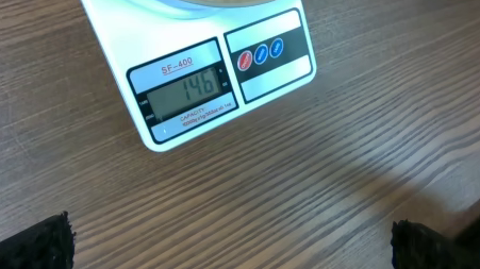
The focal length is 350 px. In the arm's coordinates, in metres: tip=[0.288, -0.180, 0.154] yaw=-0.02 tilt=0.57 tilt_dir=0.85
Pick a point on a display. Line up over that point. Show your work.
Display: pixel (178, 97)
Spot straight below the gripper: (150, 153)
Error right in the image ≈ 0.016 m
Error up in the image ≈ 0.041 m
Image right, in the arm's axes = (cos(yaw), sin(yaw)) = (cos(-0.02), sin(-0.02)) = (1.000, -0.020)
Image up, in the arm's axes = (-sin(yaw), cos(yaw)) = (0.020, 1.000)
Move = error right × image right + error up × image up = 0.016 × (1.000, -0.020) + 0.041 × (0.020, 1.000) = (0.017, 0.041) m
New position = tip + move = (0.288, -0.180) + (0.017, 0.041) = (0.305, -0.139) m
Length of the move = √(0.017² + 0.041²) = 0.044 m
Lined up to begin with (within 0.02 m)? 0.044 ≥ 0.02, so no
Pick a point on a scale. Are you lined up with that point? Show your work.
Scale: pixel (203, 66)
Spot straight below the gripper: (150, 153)
Error right in the image ≈ 0.034 m
Error up in the image ≈ 0.064 m
Image right, in the arm's axes = (cos(yaw), sin(yaw)) = (cos(-0.02), sin(-0.02)) = (1.000, -0.020)
Image up, in the arm's axes = (-sin(yaw), cos(yaw)) = (0.020, 1.000)
Move = error right × image right + error up × image up = 0.034 × (1.000, -0.020) + 0.064 × (0.020, 1.000) = (0.035, 0.063) m
New position = tip + move = (0.288, -0.180) + (0.035, 0.063) = (0.323, -0.117) m
Length of the move = √(0.035² + 0.063²) = 0.072 m
Lined up (within 0.02 m)? 0.072 ≥ 0.02, so no
